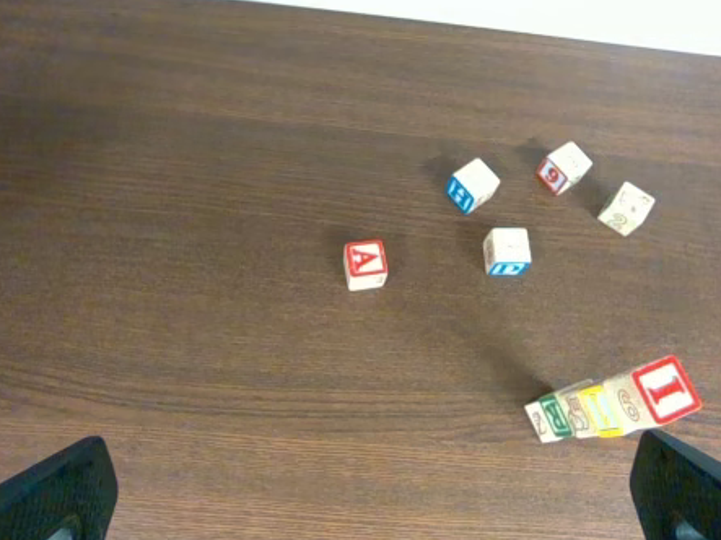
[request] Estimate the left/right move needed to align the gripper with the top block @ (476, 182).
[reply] Right 8.4 cm
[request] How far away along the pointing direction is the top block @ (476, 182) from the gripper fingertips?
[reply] Approximately 37.1 cm
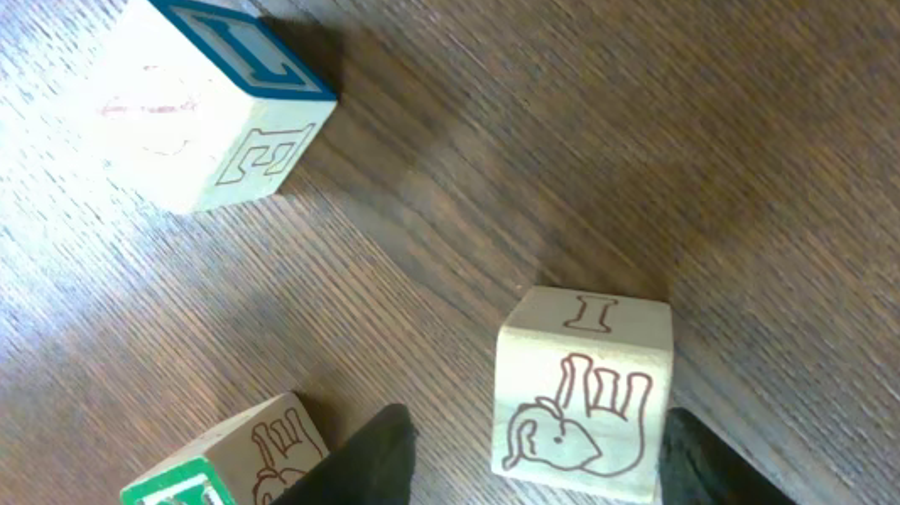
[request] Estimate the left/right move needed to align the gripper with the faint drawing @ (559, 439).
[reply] Right 0.5 cm
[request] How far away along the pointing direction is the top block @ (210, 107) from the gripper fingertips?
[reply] Approximately 2.8 cm
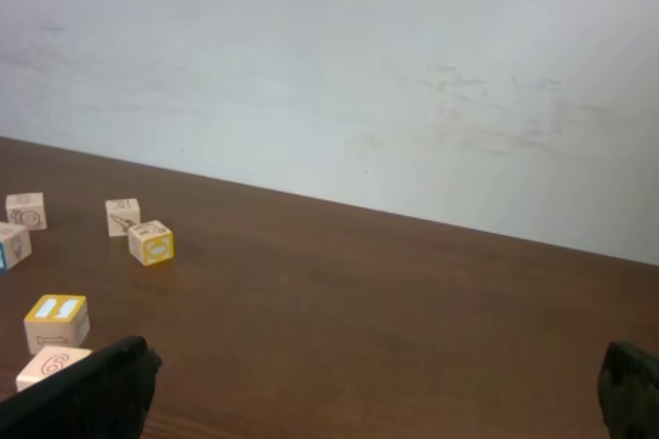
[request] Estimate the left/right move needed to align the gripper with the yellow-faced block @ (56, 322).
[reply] Left 22.4 cm
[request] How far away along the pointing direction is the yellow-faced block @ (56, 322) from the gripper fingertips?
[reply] Approximately 18.2 cm
